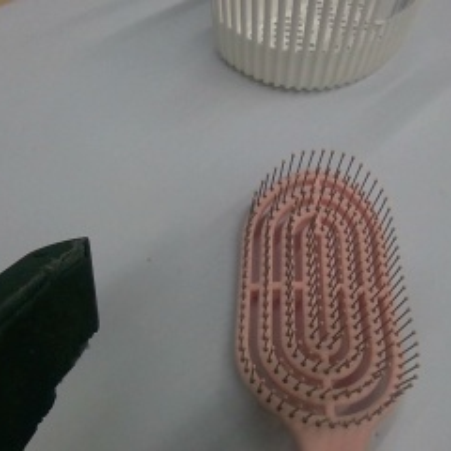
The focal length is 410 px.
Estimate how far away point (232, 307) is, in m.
0.190
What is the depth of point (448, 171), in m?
0.241
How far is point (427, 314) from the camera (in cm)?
19.2
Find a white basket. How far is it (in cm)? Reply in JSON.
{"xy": [305, 44], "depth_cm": 23.4}
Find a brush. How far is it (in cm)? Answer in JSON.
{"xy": [326, 333], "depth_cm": 17.2}
